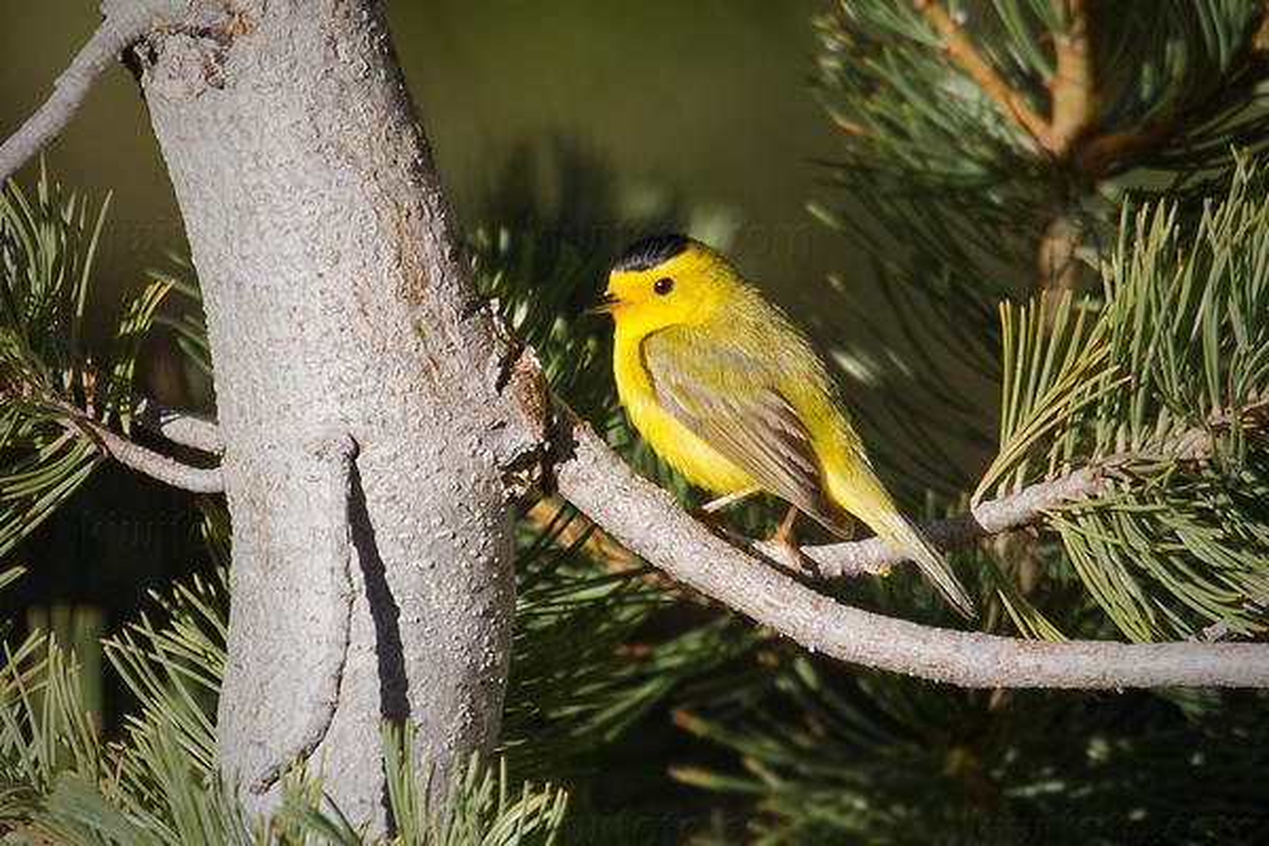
Query: What's the distance from my viewpoint to the wilson's warbler? Use a full sentence.
Result: The distance between the camera and the wilson's warbler comes out to 368 mm.
Query: Estimate the distance that separates point (1060,269) and the wilson's warbler seen at (745,396). Use a full sentence.
Result: As the crow flies, point (1060,269) to the wilson's warbler seen at (745,396) is 77 mm.
Query: Judge whether point (1060,269) lies more than 700 mm away from the camera.
Result: No.
Query: Kindly provide the distance between point (383,307) and point (569,216). Use a full sentence.
Result: The segment joining point (383,307) and point (569,216) has a length of 126 mm.
Query: I need to know: is point (413,675) over 120 mm from the camera?
Result: Yes.
Query: distance camera point (569,216)
Use a full sentence.
Result: Point (569,216) sits 359 mm from the camera.
